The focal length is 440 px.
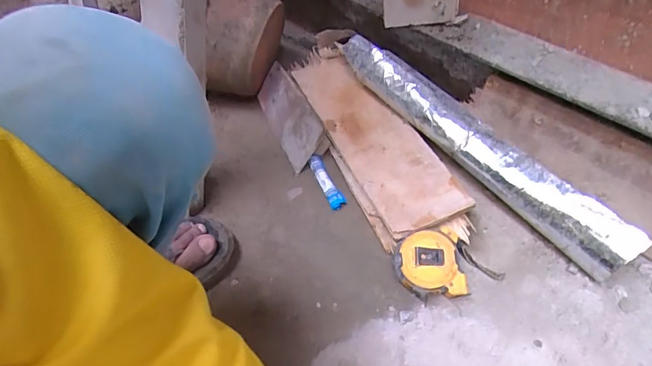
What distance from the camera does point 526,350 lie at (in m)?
0.489

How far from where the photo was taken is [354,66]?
0.698 metres

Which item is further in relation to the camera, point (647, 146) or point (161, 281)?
point (647, 146)

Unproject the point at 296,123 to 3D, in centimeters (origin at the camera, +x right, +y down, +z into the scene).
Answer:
(-4.7, -9.6, 69.5)

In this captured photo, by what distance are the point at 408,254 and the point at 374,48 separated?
34.3 centimetres

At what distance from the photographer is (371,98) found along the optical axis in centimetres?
69.6

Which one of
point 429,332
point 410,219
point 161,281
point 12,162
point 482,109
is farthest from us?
point 482,109

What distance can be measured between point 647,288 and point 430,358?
0.279 m

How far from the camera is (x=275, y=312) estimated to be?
1.724 feet

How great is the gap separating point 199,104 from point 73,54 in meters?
0.065

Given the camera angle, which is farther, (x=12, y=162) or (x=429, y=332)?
(x=429, y=332)

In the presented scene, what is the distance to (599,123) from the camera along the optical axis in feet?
1.757

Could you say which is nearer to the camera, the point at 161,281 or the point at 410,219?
the point at 161,281

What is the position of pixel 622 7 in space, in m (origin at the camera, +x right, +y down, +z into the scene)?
(0.358, -0.212, 0.526)

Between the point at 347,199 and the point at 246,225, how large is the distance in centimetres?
14.9

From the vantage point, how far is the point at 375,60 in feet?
2.220

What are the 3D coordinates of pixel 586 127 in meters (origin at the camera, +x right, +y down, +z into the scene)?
(0.327, -0.070, 0.547)

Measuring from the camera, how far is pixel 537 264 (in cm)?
55.2

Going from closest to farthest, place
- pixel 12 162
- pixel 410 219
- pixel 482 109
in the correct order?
pixel 12 162
pixel 410 219
pixel 482 109

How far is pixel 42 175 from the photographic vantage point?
0.169m

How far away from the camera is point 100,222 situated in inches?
7.18

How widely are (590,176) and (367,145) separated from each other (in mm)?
298

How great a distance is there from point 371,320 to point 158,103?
1.285 ft
